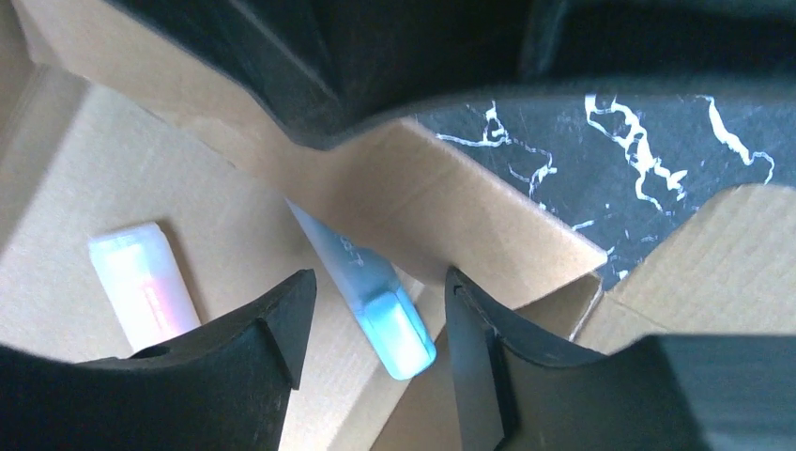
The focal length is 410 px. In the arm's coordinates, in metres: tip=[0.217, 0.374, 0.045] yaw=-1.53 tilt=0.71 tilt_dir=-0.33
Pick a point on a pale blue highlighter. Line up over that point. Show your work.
Pale blue highlighter: at (360, 270)
Spot straight below the gripper: (368, 267)
Offset right in the picture ≈ -0.003 m
Offset up in the picture ≈ -0.001 m
Picture right, in the arm's axes = (cos(yaw), sin(yaw)) = (cos(-1.53), sin(-1.53)) = (0.041, -0.999)
Picture up, in the arm's axes = (-sin(yaw), cos(yaw)) = (0.999, 0.041)
Move = offset right · picture right + offset up · picture up = -0.003 · (0.041, -0.999) + (-0.001) · (0.999, 0.041) = (-0.001, 0.003) m
Target = tip + move = (0.217, 0.374) + (-0.001, 0.003) = (0.216, 0.377) m
Length of the move = √((-0.001)² + 0.003²) = 0.003 m
Lined up already (within 0.02 m)? 0.003 < 0.02, so yes
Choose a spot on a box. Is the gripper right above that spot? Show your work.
Box: at (106, 169)
Spot straight below the gripper: (368, 267)
Offset right in the picture ≈ -0.090 m
Offset up in the picture ≈ 0.040 m
Picture right, in the arm's axes = (cos(yaw), sin(yaw)) = (cos(-1.53), sin(-1.53)) = (0.041, -0.999)
Picture up, in the arm's axes = (-sin(yaw), cos(yaw)) = (0.999, 0.041)
Move = offset right · picture right + offset up · picture up = -0.090 · (0.041, -0.999) + 0.040 · (0.999, 0.041) = (0.036, 0.092) m
Target = tip + move = (0.217, 0.374) + (0.036, 0.092) = (0.253, 0.466) m
Length of the move = √(0.036² + 0.092²) = 0.099 m
Lined up (within 0.02 m)? 0.099 ≥ 0.02, so no
